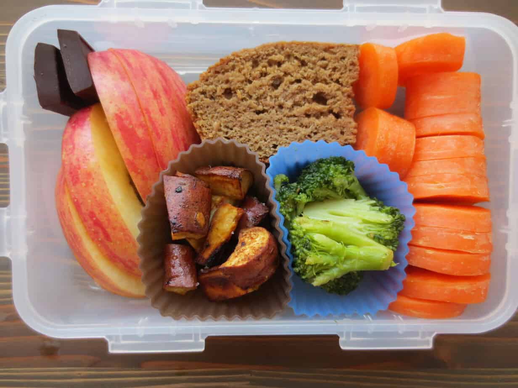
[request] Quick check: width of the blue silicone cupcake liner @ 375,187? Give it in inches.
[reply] I'd estimate 3.0 inches.
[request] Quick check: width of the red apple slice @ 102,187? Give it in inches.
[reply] I'd estimate 1.0 inches.
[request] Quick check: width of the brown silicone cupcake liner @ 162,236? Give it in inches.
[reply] I'd estimate 2.8 inches.
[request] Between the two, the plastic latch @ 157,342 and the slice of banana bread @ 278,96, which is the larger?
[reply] The slice of banana bread is larger.
